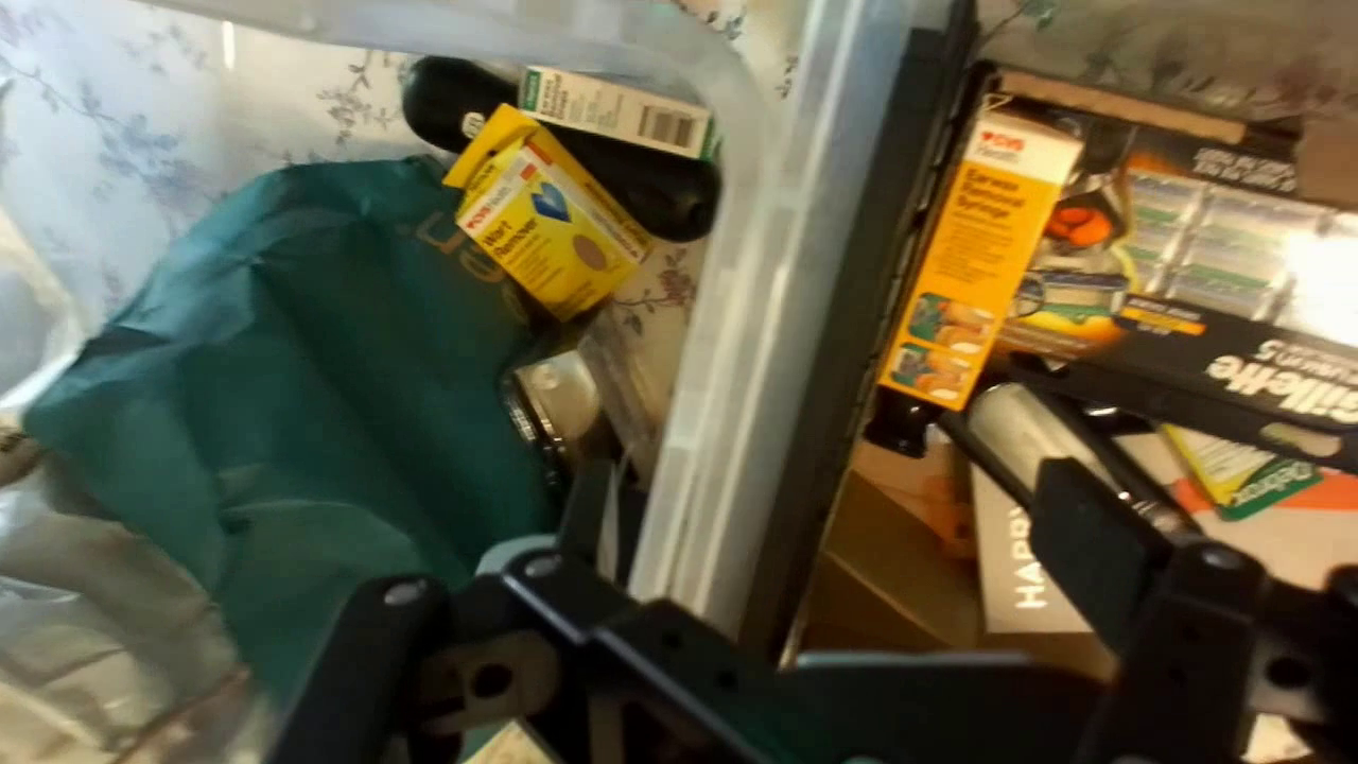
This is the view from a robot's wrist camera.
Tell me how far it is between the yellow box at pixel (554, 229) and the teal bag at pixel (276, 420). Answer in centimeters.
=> 20.1 centimeters
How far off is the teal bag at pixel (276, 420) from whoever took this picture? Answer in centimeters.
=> 29.4 centimeters
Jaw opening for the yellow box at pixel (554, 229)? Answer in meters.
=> 0.112 meters
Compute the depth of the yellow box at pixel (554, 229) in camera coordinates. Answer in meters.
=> 0.448 meters
